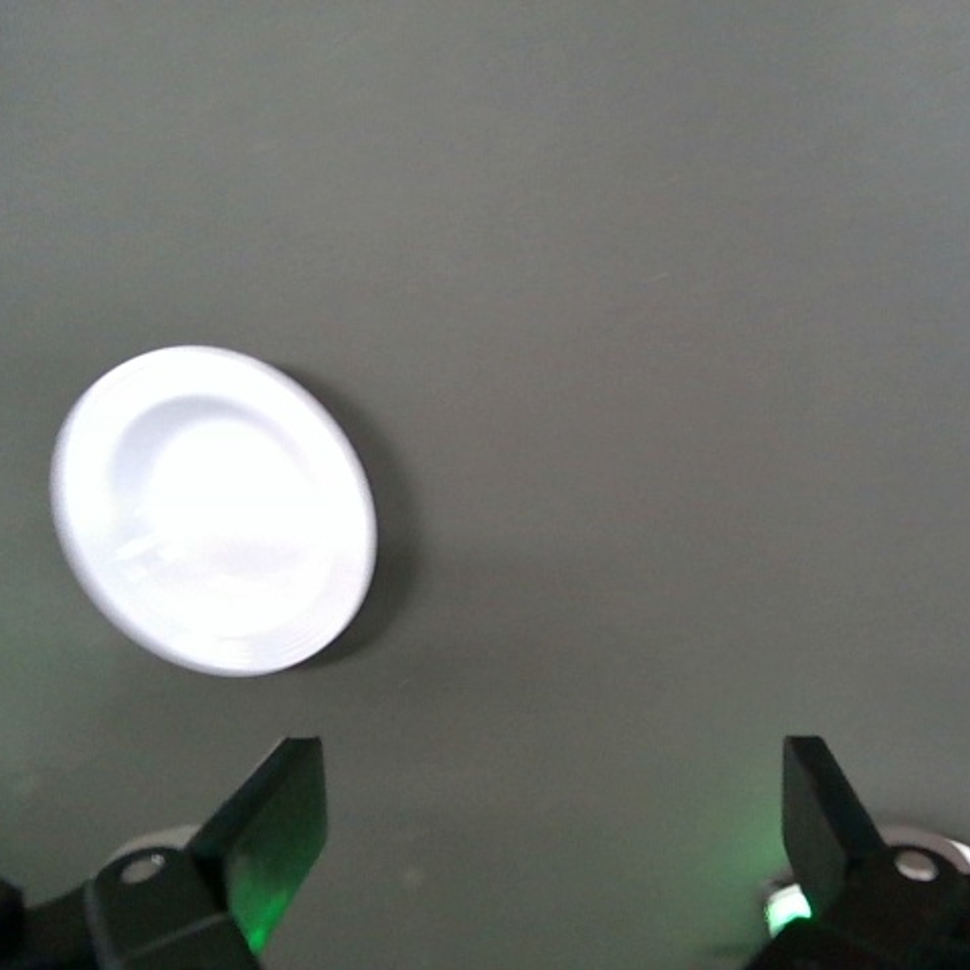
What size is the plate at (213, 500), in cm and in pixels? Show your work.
True size: about 21.8 cm
Edge pixels: (90, 388), (336, 633)
Size in the image = sqrt((336 - 90)^2 + (633 - 388)^2) = 347 px
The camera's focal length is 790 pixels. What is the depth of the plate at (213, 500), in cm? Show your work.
Depth = focal length * true size / size in the image = 790 * 21.8 / 347 = 49.6 cm
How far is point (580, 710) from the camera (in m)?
0.53
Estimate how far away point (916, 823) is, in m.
0.52
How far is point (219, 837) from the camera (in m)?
0.12
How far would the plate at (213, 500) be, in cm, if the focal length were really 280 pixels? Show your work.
Depth = focal length * true size / size in the image = 280 * 21.8 / 347 = 17.6 cm
